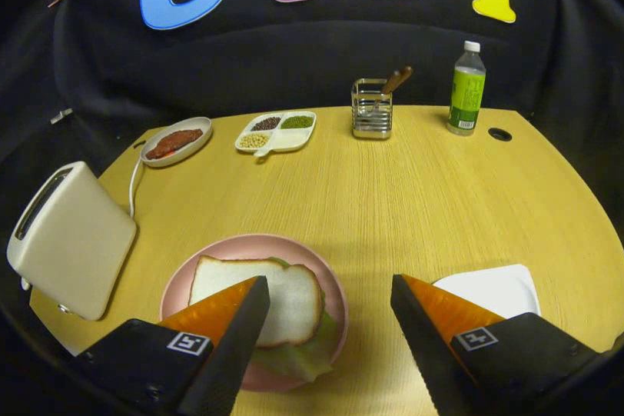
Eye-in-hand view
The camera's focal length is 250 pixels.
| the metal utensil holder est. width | 76 mm |
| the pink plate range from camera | 266 mm |
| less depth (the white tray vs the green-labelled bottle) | The white tray |
